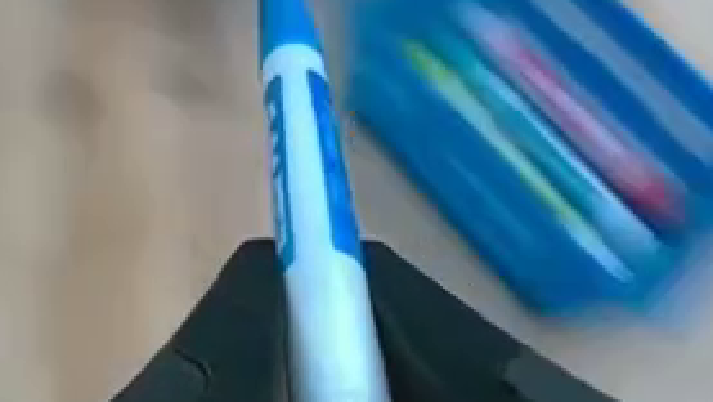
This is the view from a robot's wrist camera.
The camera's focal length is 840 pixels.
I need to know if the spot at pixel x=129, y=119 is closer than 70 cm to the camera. Yep.
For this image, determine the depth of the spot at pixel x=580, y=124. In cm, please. Approx. 37.0 cm.
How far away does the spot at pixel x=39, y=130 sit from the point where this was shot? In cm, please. Approx. 30.2 cm.
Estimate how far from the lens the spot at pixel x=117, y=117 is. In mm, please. Approx. 316 mm.
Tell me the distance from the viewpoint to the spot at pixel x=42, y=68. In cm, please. Approx. 31.5 cm.
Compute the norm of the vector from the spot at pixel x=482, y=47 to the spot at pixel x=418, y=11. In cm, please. Approx. 3.6 cm.
